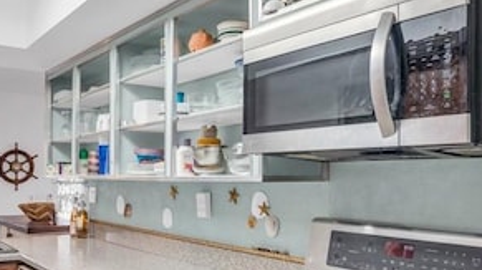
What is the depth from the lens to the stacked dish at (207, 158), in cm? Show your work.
Opposite edges: (209, 136), (209, 174)
Actual size parallel to the image plane ≈ 14.8 cm
Size in the image = 174 - 136 = 38 px
Focal length ≈ 520 px
Distance from the camera = focal length · actual size / size in the image = 520 · 14.8 / 38 = 202.5 cm
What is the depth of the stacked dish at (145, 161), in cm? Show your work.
Opposite edges: (131, 168), (164, 167)
Actual size parallel to the image plane ≈ 17.0 cm
Size in the image = √((164 - 131)² + (168 - 167)²) = 33 px
Distance from the camera = focal length · actual size / size in the image = 520 · 17.0 / 33 = 267.9 cm
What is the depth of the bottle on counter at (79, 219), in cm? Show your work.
Opposite edges: (80, 203), (78, 237)
Actual size parallel to the image plane ≈ 22.9 cm
Size in the image = √((80 - 78)² + (237 - 203)²) = 34 px
Distance from the camera = focal length · actual size / size in the image = 520 · 22.9 / 34 = 350.2 cm
